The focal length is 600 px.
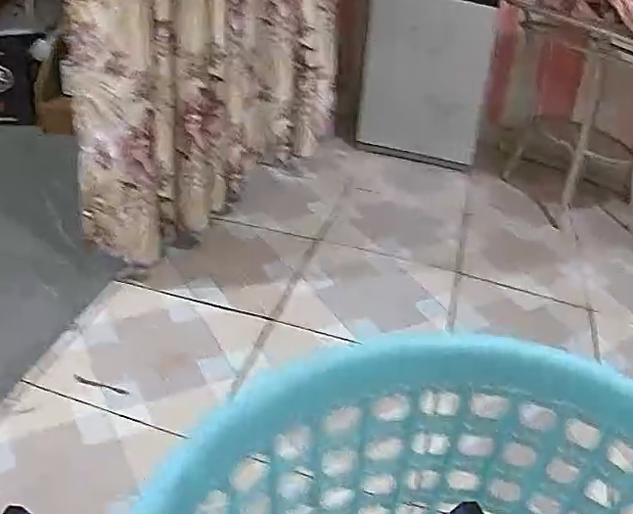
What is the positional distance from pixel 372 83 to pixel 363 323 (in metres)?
0.867

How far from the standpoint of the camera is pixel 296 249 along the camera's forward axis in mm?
1282

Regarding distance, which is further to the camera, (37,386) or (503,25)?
(503,25)

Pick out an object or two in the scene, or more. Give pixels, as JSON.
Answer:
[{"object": "light blue mesh basket", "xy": [435, 361]}]

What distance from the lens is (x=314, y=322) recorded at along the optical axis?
1.075m

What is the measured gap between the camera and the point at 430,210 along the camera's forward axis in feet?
4.965

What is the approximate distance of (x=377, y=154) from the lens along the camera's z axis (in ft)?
5.879

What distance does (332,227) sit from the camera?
1378 millimetres

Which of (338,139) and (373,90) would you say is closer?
(373,90)

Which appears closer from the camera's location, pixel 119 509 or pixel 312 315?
pixel 119 509

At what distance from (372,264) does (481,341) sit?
1.008 m

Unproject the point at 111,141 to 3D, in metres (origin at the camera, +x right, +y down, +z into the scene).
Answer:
(-0.331, -0.199, 0.949)

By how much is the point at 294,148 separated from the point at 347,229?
275 millimetres

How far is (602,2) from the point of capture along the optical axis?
1.232m

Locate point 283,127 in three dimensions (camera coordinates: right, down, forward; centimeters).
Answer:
(-7.5, -31.5, 145.1)

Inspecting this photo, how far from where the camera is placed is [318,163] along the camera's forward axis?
169.2 centimetres

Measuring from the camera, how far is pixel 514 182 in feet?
5.716

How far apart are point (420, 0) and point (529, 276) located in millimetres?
794
